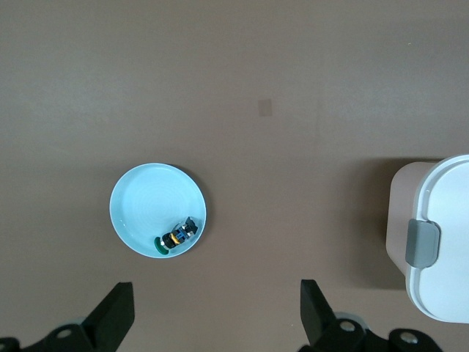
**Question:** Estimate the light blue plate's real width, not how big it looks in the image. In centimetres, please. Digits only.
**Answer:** 18.2

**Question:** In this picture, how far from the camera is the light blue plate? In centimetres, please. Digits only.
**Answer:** 54.4

